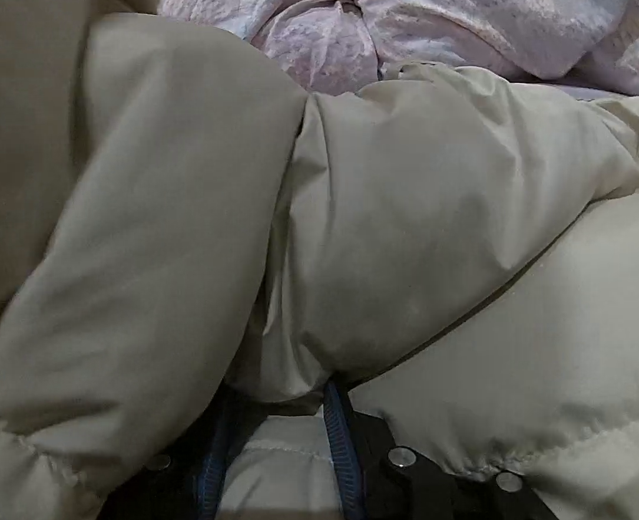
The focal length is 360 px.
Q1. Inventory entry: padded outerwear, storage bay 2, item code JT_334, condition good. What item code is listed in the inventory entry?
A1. The item code listed is JT_334.

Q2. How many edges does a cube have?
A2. Twelve edges

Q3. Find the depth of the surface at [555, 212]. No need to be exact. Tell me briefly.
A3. Roughly 4in from the viewpoint.

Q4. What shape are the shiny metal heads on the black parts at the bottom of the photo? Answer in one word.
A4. Round

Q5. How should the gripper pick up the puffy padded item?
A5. Pinch a fold gently, then lift slowly.

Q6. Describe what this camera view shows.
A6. A puffy, beige-grey padded item with folds and stitched seams fills most of the view. At the bottom, black gripper parts with blue strips are pressed up against it. A pale pinkish patterned fabric is bunched along the top edge.

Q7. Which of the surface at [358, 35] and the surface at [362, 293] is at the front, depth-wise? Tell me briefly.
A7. The surface at [362, 293], it seems.

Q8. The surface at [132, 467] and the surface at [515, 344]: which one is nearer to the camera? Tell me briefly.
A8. The nearer one is the surface at [132, 467].

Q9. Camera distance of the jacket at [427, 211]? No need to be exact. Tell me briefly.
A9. Maybe 4in.

